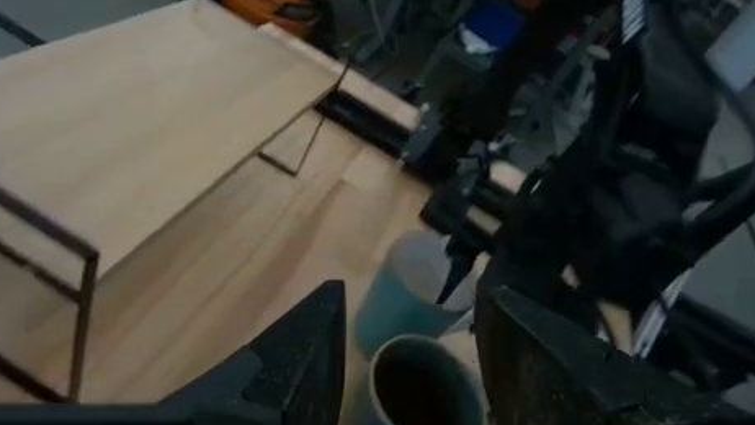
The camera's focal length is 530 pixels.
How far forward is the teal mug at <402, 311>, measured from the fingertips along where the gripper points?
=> 32.8 cm
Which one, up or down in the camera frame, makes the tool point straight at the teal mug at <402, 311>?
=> Down
